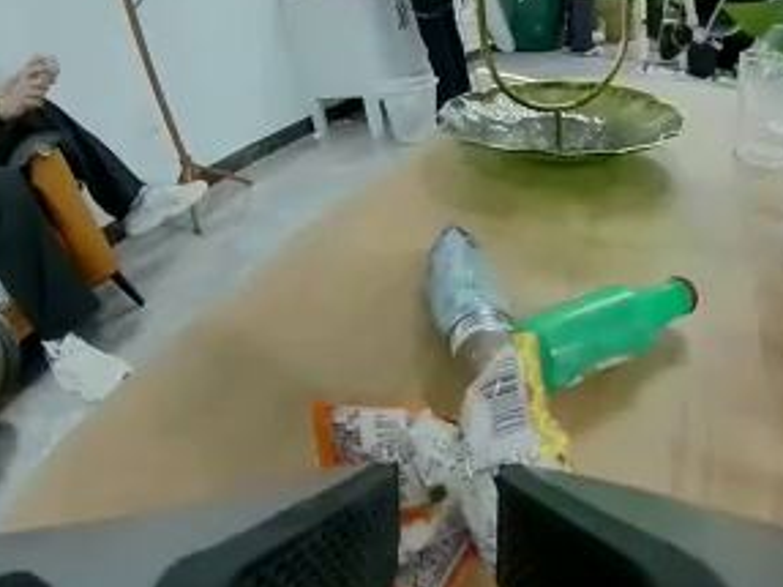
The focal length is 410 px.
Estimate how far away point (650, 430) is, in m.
0.159
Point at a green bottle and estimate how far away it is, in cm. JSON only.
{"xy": [596, 331], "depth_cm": 17.1}
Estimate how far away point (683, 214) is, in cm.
28.6
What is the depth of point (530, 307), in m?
0.229
